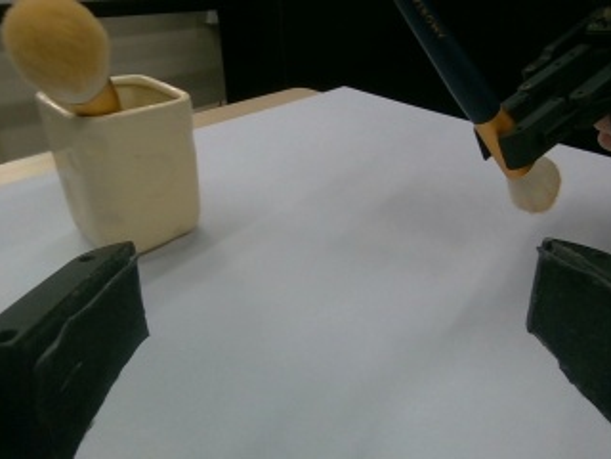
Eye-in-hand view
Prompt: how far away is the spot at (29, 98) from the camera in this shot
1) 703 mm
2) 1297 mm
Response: 2) 1297 mm

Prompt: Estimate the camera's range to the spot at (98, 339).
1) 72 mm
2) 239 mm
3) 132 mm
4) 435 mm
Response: 1) 72 mm

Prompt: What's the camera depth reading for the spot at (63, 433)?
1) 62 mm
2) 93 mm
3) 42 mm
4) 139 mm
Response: 1) 62 mm

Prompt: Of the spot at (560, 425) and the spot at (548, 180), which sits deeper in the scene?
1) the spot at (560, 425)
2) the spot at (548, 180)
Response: 2) the spot at (548, 180)

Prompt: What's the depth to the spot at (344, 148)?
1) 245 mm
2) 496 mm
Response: 2) 496 mm

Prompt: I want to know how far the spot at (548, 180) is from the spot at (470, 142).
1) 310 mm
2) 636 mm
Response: 1) 310 mm

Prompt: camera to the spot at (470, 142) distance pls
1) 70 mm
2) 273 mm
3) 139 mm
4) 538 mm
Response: 4) 538 mm

